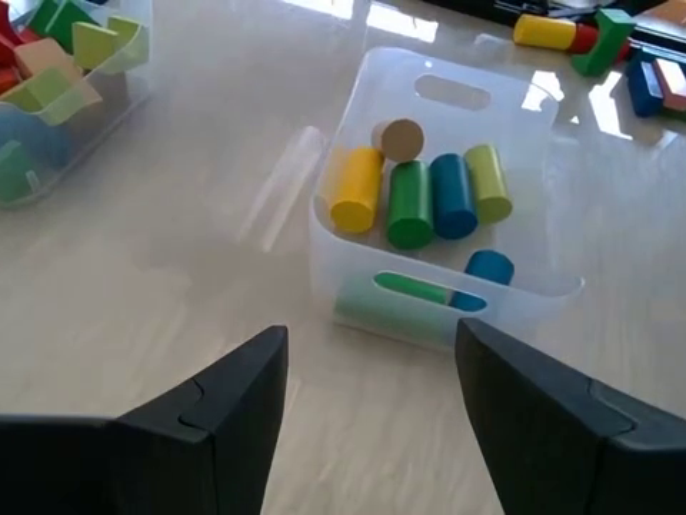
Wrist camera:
**Question:** If I'm looking through this camera, how far away is the surface at (132, 246)? No need to be exact.
**Answer:** 11 in from the camera.

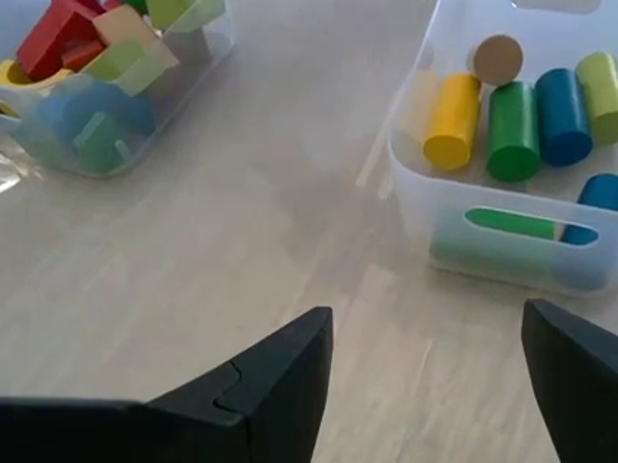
**Question:** If I'm looking through this camera, how far away is the surface at (361, 175)? No need to be exact.
**Answer:** 12 in from the camera.

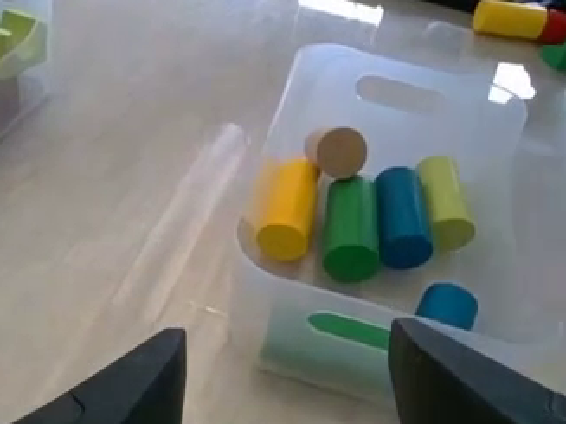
**Question:** If I'm looking through this camera, how far away is the surface at (296, 118)? No need to be exact.
**Answer:** 14 in from the camera.

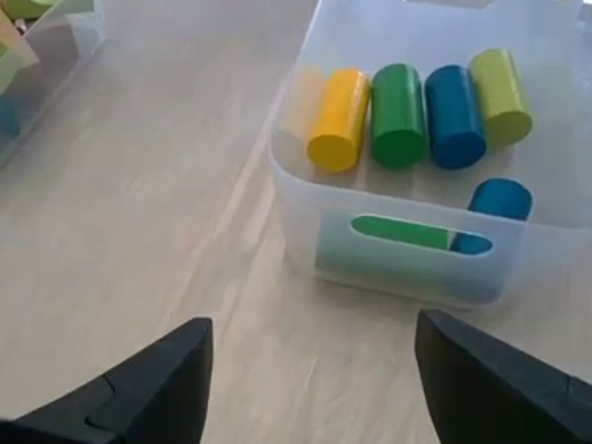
**Question:** If I'm looking through this camera, how far away is the surface at (200, 95)? No need to be exact.
**Answer:** 14 in from the camera.

